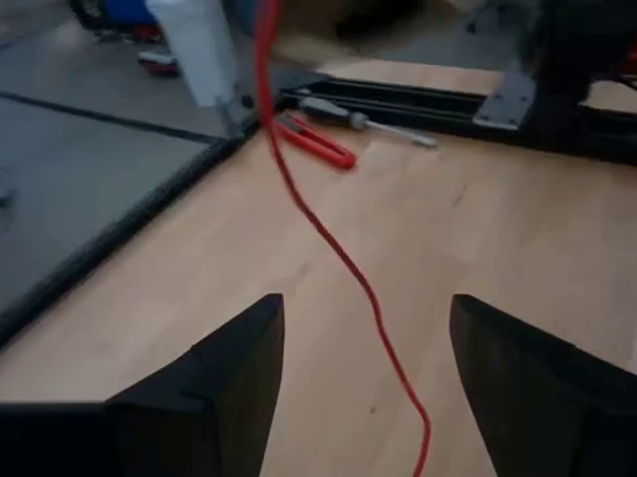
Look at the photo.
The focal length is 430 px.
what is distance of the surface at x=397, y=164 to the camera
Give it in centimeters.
Roughly 50.0cm.
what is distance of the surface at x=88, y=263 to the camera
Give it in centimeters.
Roughly 44.9cm.
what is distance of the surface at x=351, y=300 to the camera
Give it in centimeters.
Roughly 37.1cm.
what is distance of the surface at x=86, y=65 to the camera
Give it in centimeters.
Roughly 340.7cm.
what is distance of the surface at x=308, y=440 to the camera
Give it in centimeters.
Roughly 29.2cm.
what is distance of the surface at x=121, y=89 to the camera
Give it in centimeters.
Roughly 295.3cm.
